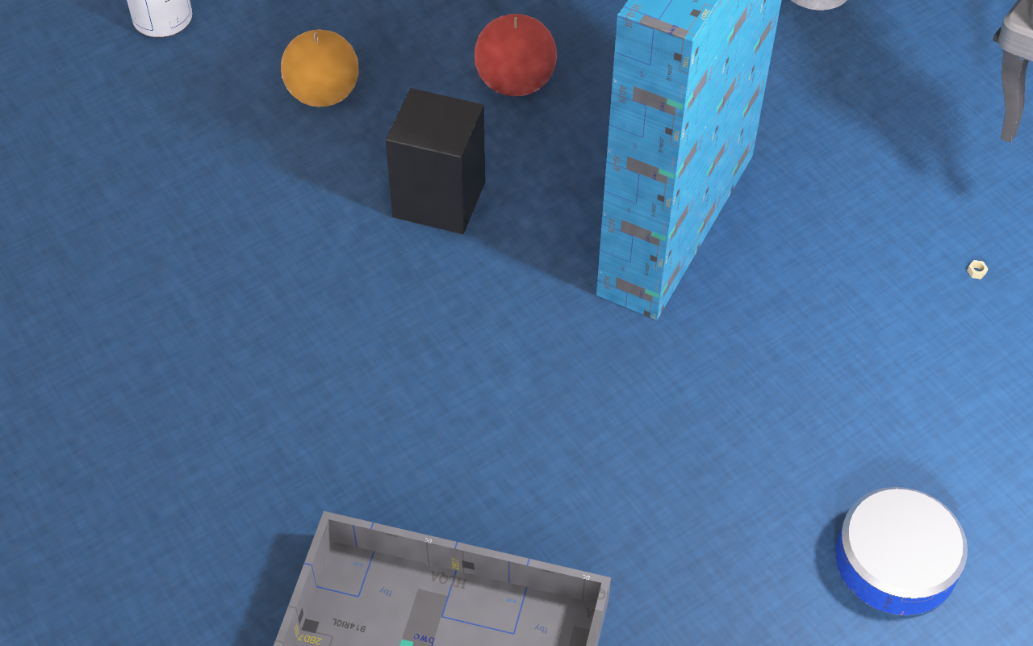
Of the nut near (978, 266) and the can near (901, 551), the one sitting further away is the nut.
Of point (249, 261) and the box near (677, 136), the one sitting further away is point (249, 261).
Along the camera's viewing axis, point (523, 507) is 1.13 m out.
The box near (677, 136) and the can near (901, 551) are 0.32 m apart.
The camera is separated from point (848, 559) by 1.08 m.
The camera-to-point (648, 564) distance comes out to 1.11 m.
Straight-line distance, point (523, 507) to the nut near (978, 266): 0.42 m.
